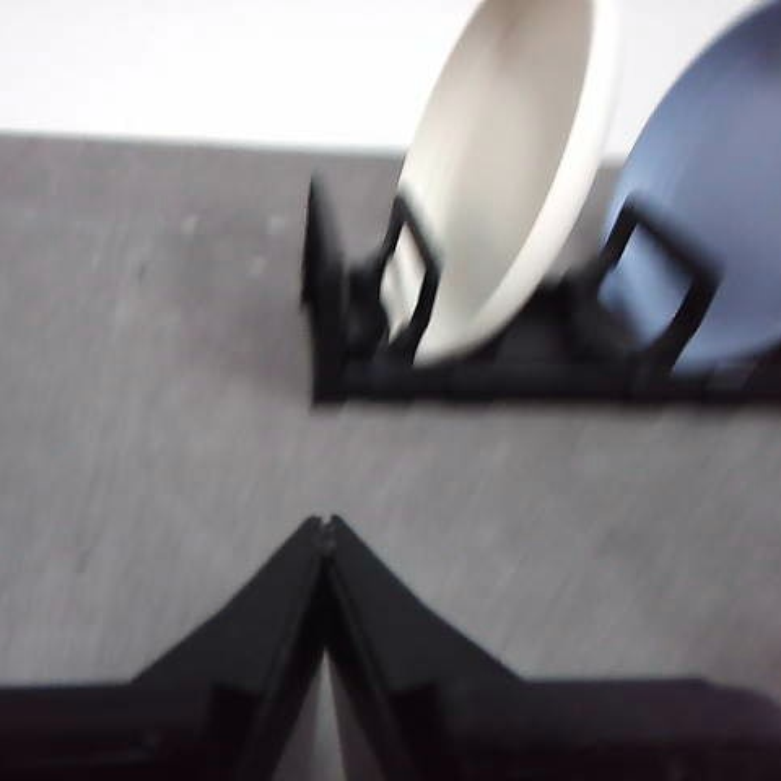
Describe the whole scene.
A black rack stands on a grey surface with a cream dish and a blue dish leaning in it, and the area behind is white. The black jaws of a gripper reach in from the bottom edge. The picture is somewhat blurry.
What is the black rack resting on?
The black rack is resting on a grey surface.
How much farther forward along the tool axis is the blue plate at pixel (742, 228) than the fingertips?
317 millimeters.
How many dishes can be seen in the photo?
Two
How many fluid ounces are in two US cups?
16 fluid ounces
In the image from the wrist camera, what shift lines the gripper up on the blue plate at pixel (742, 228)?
Right by 234 millimeters; up by 11 millimeters.
